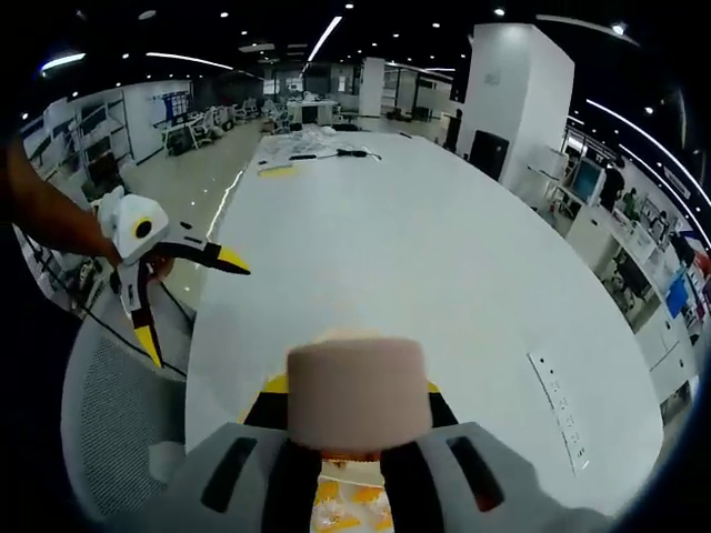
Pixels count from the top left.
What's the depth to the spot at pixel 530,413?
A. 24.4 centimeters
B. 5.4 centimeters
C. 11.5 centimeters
A.
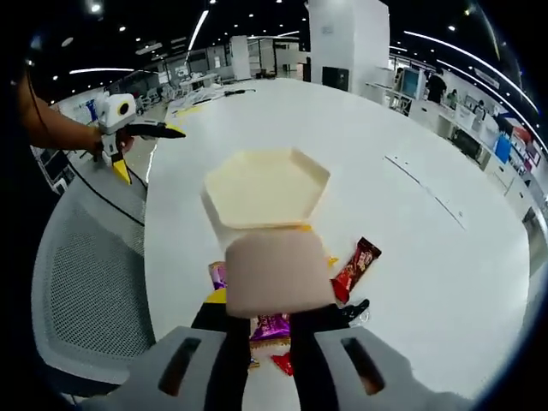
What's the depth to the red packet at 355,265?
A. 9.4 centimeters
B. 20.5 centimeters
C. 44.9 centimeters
B.
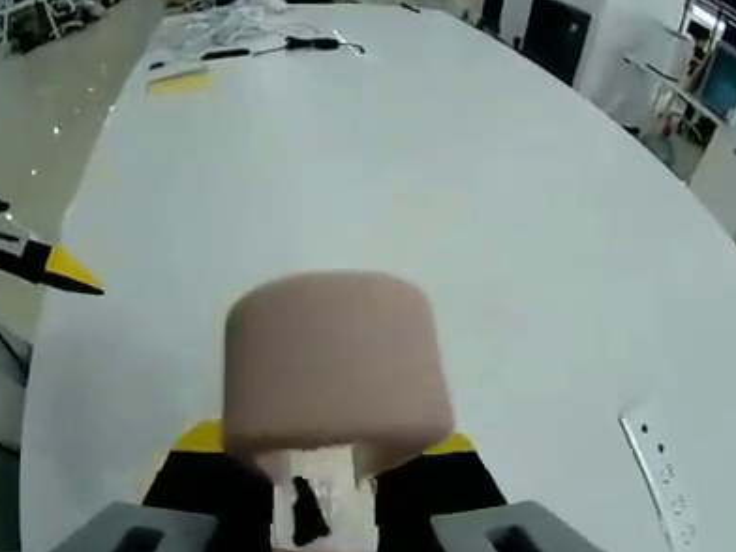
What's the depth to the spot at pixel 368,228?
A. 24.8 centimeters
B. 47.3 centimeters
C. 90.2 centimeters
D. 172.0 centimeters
B.
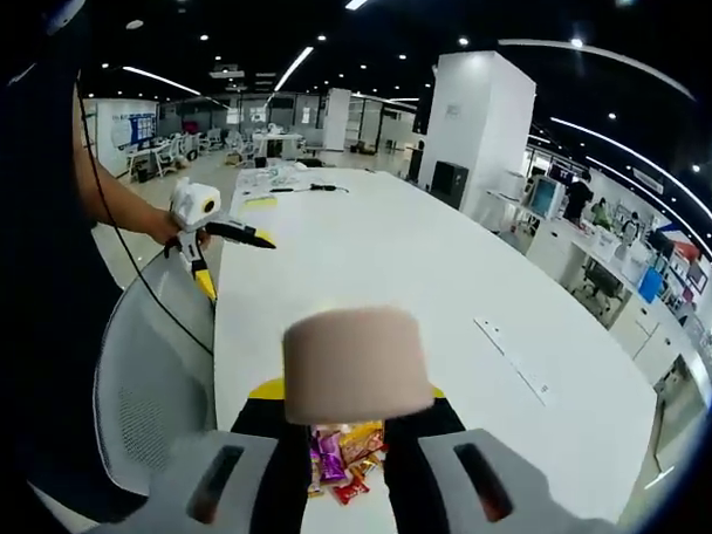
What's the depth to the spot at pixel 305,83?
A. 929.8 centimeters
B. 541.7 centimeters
B.
